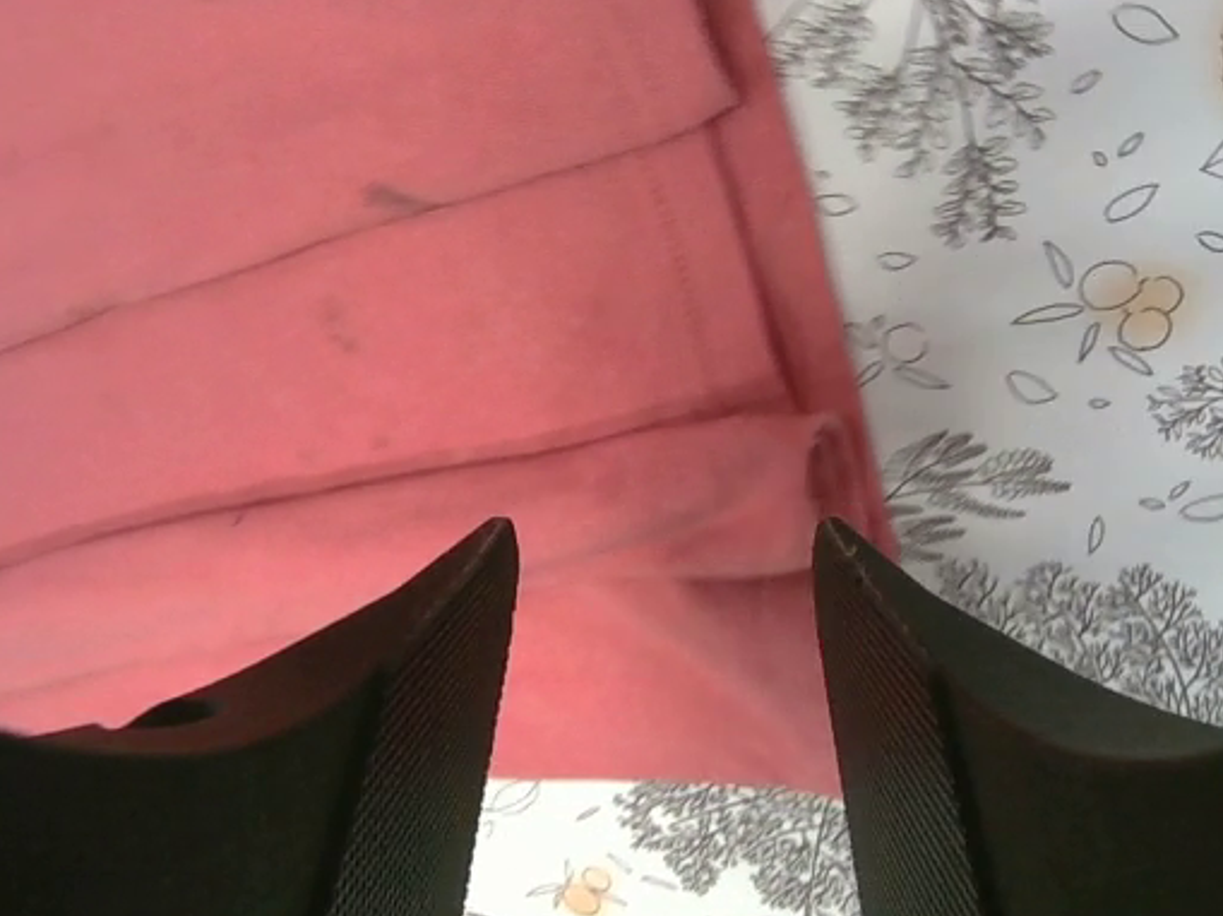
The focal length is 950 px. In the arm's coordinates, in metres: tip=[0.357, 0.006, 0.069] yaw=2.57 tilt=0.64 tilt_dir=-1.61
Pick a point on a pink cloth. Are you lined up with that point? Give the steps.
Pink cloth: at (159, 486)
Spot straight below the gripper: (751, 440)
Offset right in the picture ≈ -0.175 m
Offset up in the picture ≈ -0.038 m
Picture right, in the arm's axes = (cos(yaw), sin(yaw)) = (cos(2.57), sin(2.57)) = (-0.841, 0.541)
Picture up, in the arm's axes = (-sin(yaw), cos(yaw)) = (-0.541, -0.841)
Move = offset right * picture right + offset up * picture up = -0.175 * (-0.841, 0.541) + (-0.038) * (-0.541, -0.841) = (0.168, -0.063) m
Goal = tip + move = (0.357, 0.006) + (0.168, -0.063) = (0.525, -0.057) m
Distance to move = sqrt(0.168^2 + (-0.063)^2) = 0.179 m
Lined up (within 0.02 m)? 0.179 >= 0.02, so no
